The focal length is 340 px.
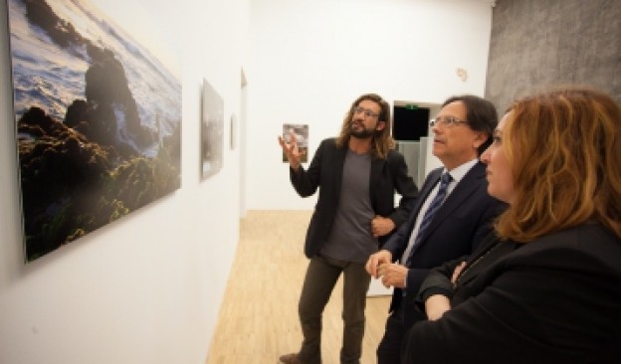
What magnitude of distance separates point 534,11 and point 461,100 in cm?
862

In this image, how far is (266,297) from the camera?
365 centimetres

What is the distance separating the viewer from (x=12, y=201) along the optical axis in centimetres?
56

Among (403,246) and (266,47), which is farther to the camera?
(266,47)

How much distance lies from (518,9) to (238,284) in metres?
9.18

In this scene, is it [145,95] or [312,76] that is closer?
[145,95]

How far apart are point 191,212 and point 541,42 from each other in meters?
9.20

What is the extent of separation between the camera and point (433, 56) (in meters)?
8.70

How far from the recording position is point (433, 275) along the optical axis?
50.3 inches

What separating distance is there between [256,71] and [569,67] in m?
6.97

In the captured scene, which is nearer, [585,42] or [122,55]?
[122,55]

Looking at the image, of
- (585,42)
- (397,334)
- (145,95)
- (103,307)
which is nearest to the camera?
(103,307)

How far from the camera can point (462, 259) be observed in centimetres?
136

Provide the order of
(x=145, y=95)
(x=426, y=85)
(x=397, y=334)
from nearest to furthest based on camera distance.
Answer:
(x=145, y=95)
(x=397, y=334)
(x=426, y=85)

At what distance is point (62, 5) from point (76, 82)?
0.14 metres

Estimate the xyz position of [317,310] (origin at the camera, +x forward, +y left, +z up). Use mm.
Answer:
(2357, -52, -902)

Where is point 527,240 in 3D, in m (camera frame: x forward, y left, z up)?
(0.84, -0.54, -0.14)

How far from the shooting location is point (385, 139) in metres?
2.29

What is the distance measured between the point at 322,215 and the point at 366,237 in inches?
12.9

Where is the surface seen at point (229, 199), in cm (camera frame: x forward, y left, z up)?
(392, 94, -20)

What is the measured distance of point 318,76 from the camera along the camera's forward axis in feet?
27.4

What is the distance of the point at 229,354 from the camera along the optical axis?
2.64m

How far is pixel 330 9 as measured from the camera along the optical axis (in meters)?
8.20
